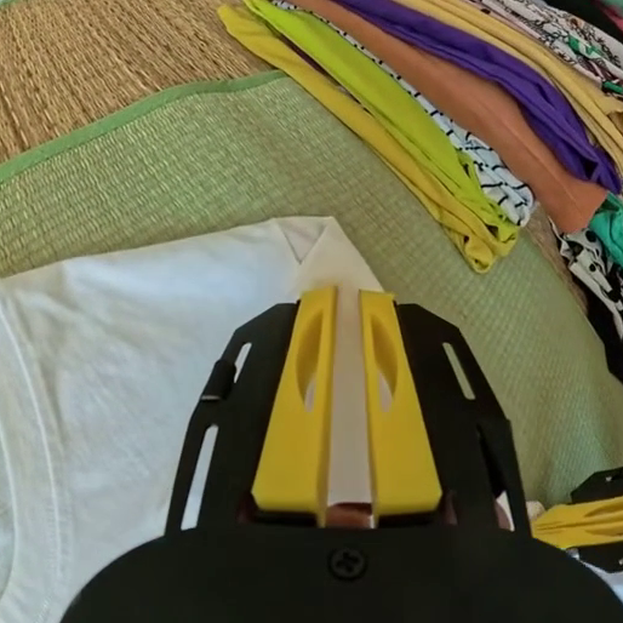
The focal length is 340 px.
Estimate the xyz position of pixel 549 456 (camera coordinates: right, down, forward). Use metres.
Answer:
(0.206, 0.130, 0.237)

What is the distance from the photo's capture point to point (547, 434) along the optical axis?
24.5cm

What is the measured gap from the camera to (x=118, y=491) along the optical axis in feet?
0.428

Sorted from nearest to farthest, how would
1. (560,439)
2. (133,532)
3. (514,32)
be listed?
(133,532) < (514,32) < (560,439)

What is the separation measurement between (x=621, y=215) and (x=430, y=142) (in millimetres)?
299

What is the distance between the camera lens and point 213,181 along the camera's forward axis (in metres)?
0.207

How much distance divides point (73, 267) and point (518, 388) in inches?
12.84

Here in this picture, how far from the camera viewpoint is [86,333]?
5.87 inches

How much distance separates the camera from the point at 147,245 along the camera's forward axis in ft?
0.585

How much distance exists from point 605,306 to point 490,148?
0.285 metres

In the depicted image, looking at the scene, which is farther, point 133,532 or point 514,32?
point 514,32

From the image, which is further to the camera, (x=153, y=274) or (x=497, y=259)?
(x=497, y=259)

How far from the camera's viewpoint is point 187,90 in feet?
0.738

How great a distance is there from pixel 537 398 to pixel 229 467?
0.292 m

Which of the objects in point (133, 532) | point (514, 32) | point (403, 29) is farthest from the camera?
point (403, 29)

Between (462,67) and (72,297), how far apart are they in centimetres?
29.7

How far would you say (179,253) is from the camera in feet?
0.572

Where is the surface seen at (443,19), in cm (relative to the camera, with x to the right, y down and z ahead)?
(9.1, -21.6, 18.3)

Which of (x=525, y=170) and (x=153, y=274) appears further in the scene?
(x=525, y=170)

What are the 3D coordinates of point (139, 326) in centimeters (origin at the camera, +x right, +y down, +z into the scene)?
(-8.7, 0.8, 16.1)

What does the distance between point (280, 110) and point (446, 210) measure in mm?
166

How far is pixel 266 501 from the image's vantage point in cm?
6.3

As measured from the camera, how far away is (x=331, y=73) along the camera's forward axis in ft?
0.888
